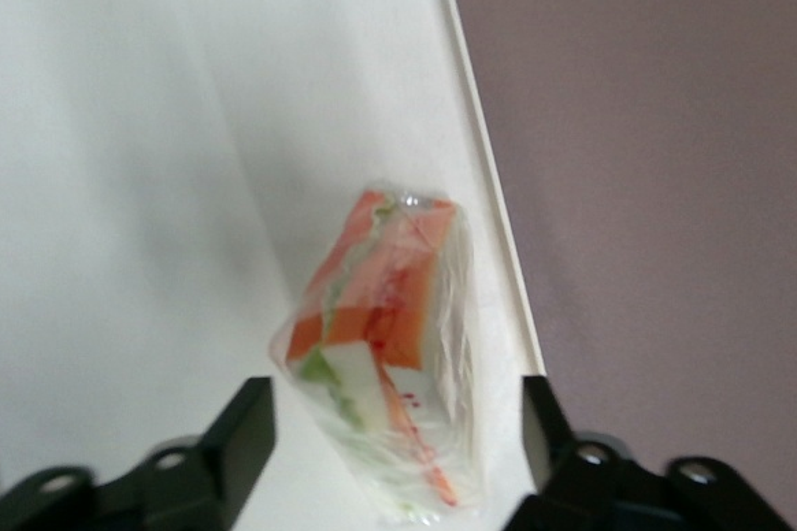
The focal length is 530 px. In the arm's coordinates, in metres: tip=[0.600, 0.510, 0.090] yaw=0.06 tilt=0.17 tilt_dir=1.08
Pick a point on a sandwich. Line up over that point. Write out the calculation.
Sandwich: pixel (388, 333)
Going straight down, the gripper lands at: (401, 389)
Error right in the picture: about -0.003 m
Error up in the picture: about 0.019 m
Picture right, in the arm's axes = (cos(yaw), sin(yaw)) = (cos(0.06), sin(0.06)) = (0.998, 0.060)
Picture up, in the arm's axes = (-sin(yaw), cos(yaw)) = (-0.060, 0.998)
Move = error right * picture right + error up * picture up = -0.003 * (0.998, 0.060) + 0.019 * (-0.060, 0.998) = (-0.004, 0.019) m
Goal = tip + move = (0.600, 0.510) + (-0.004, 0.019) = (0.596, 0.529) m
Length of the move = sqrt((-0.004)^2 + 0.019^2) = 0.019 m
Lined up before moving (within 0.02 m)? 0.019 < 0.02, so yes
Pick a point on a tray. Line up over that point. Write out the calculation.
Tray: pixel (155, 85)
Going straight down, the gripper lands at: (401, 389)
Error right in the picture: about -0.110 m
Error up in the picture: about 0.116 m
Picture right, in the arm's axes = (cos(yaw), sin(yaw)) = (cos(0.06), sin(0.06)) = (0.998, 0.060)
Picture up, in the arm's axes = (-sin(yaw), cos(yaw)) = (-0.060, 0.998)
Move = error right * picture right + error up * picture up = -0.110 * (0.998, 0.060) + 0.116 * (-0.060, 0.998) = (-0.117, 0.109) m
Goal = tip + move = (0.600, 0.510) + (-0.117, 0.109) = (0.483, 0.619) m
Length of the move = sqrt((-0.117)^2 + 0.109^2) = 0.160 m
Lined up before moving (within 0.02 m)? 0.160 >= 0.02, so no
